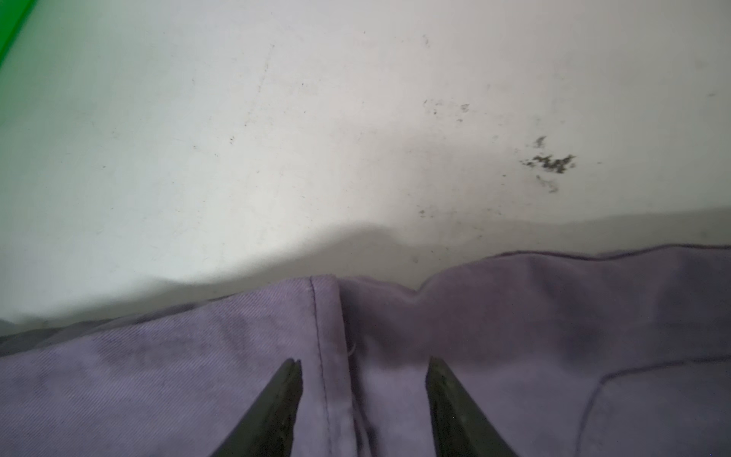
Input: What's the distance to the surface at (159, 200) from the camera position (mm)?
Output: The depth is 177 mm.
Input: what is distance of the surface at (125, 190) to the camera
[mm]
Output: Close to 180 mm.
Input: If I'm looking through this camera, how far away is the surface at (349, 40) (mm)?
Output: 185 mm from the camera.
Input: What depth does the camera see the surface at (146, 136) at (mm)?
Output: It's about 185 mm away.
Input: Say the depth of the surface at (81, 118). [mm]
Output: I'd say 192 mm.
